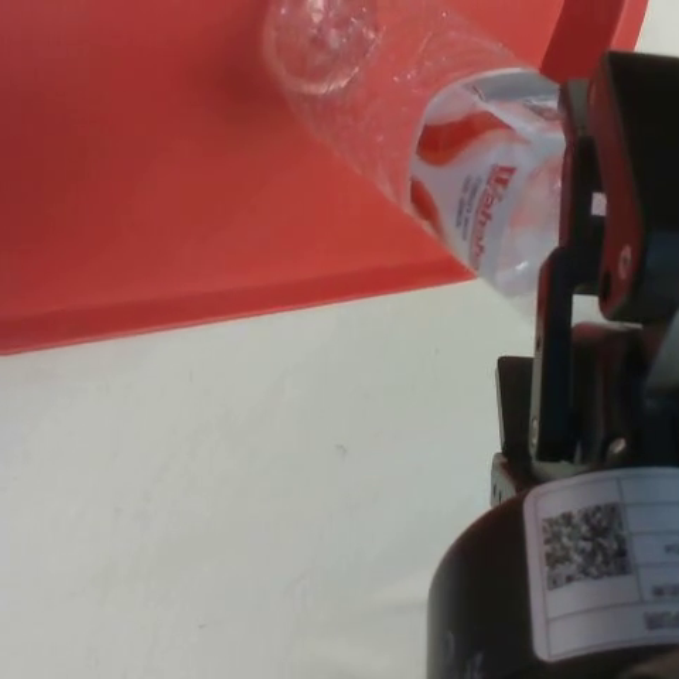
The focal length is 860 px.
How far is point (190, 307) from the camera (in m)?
0.40
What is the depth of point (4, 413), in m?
0.39
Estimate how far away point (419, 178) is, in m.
0.29
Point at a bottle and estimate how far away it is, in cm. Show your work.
Location: (425, 105)
Opposite edges: (378, 187), (500, 45)
Span in pixels = √((500 − 378)² + (187 − 45)²) = 187 px
Physical span ≈ 6.5 cm
Depth = focal length × physical span / span in pixels = 860 × 6.5 / 187 = 29.9 cm
